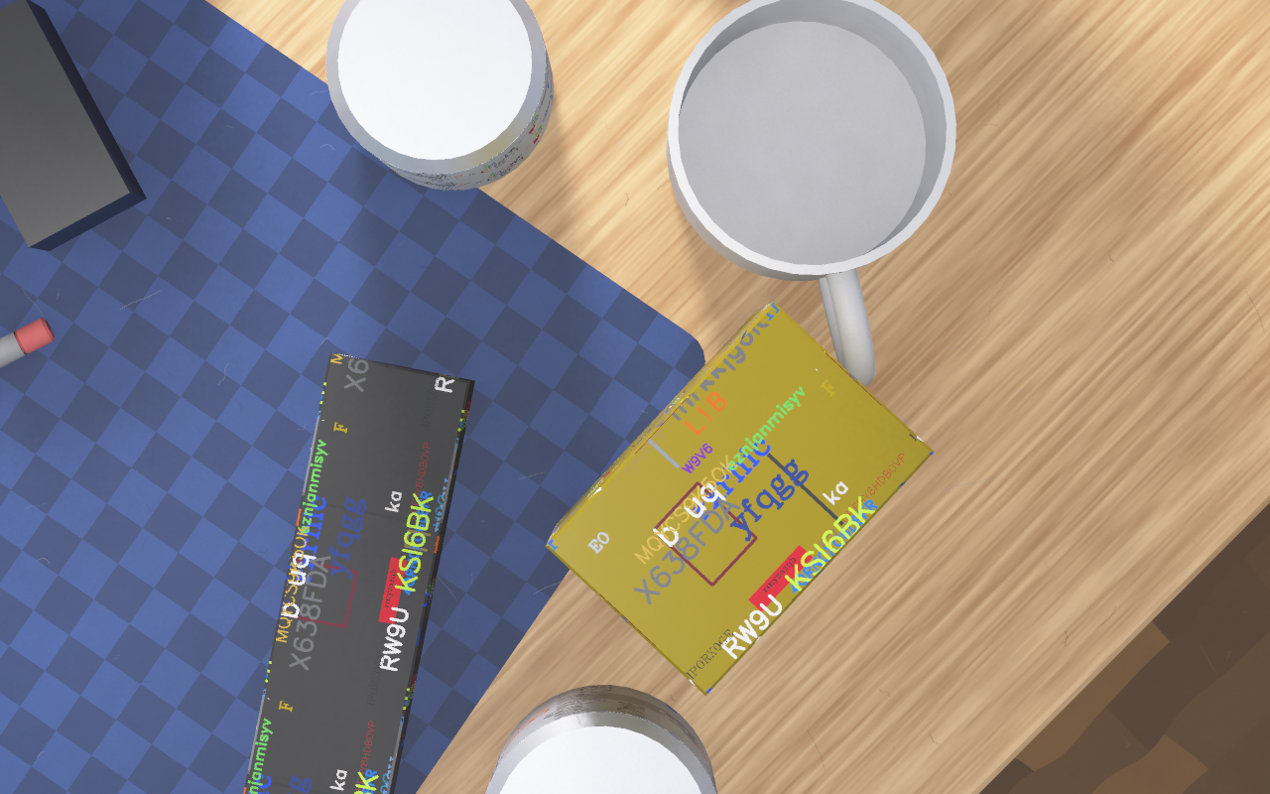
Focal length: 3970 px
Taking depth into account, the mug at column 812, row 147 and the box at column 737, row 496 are 20 centimeters apart.
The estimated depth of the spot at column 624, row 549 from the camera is 114 centimeters.
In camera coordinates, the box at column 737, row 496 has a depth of 114 centimeters.
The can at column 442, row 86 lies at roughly 119 centimeters from the camera.
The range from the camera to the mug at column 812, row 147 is 130 centimeters.
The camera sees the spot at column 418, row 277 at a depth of 131 centimeters.
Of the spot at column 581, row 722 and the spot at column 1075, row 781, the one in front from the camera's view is the spot at column 581, row 722.
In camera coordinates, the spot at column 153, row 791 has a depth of 131 centimeters.
